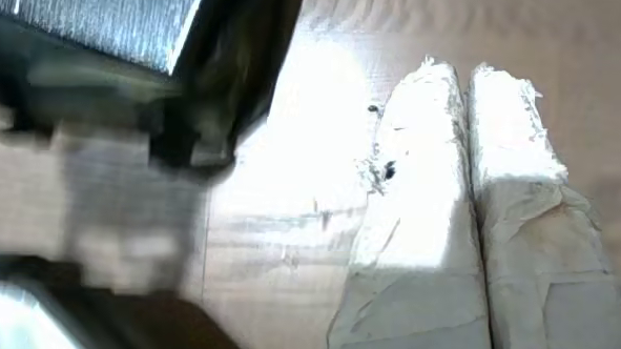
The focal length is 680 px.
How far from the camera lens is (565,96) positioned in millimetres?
618

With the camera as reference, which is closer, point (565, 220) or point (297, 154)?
point (565, 220)

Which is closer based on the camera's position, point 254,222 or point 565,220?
point 565,220

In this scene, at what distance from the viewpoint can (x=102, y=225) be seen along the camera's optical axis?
0.671 meters

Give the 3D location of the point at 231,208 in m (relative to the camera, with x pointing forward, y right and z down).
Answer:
(0.655, -0.071, 0.031)

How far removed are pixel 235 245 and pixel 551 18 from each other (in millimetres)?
370

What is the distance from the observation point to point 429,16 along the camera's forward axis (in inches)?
25.29

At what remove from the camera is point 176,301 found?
0.656 metres

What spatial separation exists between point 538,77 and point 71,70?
16.30 inches

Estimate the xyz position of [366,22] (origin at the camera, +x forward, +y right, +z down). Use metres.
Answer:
(0.650, 0.055, -0.147)

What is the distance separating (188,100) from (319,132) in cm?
13.5

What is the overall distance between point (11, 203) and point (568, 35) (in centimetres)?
55.5

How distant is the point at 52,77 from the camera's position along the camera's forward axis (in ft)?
1.873

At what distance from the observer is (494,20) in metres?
0.633

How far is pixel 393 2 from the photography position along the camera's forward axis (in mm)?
648

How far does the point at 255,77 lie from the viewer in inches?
25.74

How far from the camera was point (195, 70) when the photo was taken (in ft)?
1.764

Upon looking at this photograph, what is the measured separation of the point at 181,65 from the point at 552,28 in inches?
13.73

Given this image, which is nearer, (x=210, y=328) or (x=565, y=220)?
(x=565, y=220)

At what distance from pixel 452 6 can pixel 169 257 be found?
35.7 cm

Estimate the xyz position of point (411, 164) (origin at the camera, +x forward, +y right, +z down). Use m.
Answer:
(0.088, 0.013, -0.001)
